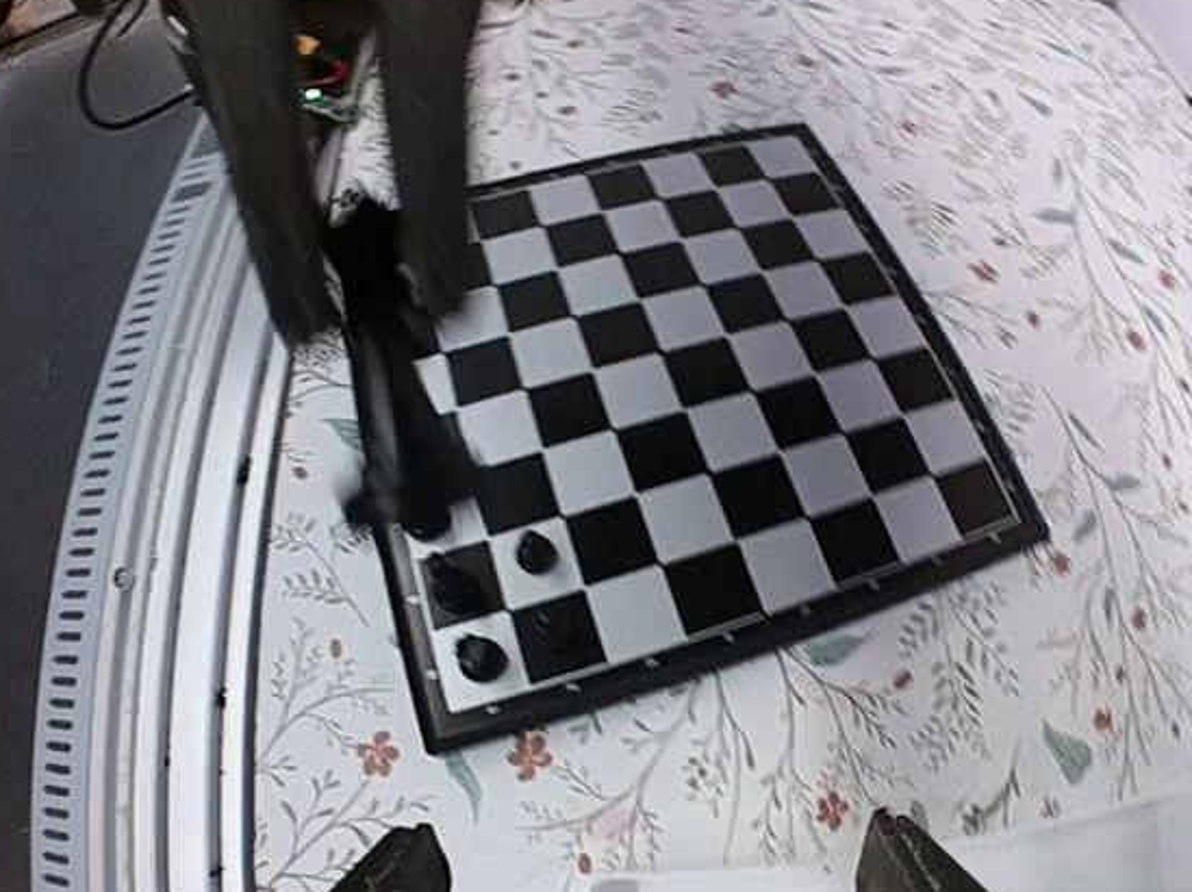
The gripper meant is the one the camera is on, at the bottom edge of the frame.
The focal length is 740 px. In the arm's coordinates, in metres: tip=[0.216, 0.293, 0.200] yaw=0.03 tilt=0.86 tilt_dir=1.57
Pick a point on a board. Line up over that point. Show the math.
Board: at (702, 385)
Going straight down, the gripper lands at: (634, 820)
Gap right in the picture ≈ 0.033 m
Gap up in the picture ≈ 0.182 m
Picture right, in the arm's axes = (cos(yaw), sin(yaw)) = (cos(0.03), sin(0.03)) = (1.000, 0.030)
Picture up, in the arm's axes = (-sin(yaw), cos(yaw)) = (-0.030, 1.000)
Move = gap right × picture right + gap up × picture up = 0.033 × (1.000, 0.030) + 0.182 × (-0.030, 1.000) = (0.028, 0.183) m
New position = tip + move = (0.216, 0.293) + (0.028, 0.183) = (0.244, 0.476) m
Length of the move = √(0.028² + 0.183²) = 0.185 m
Already lined up (within 0.02 m)? 0.185 ≥ 0.02, so no
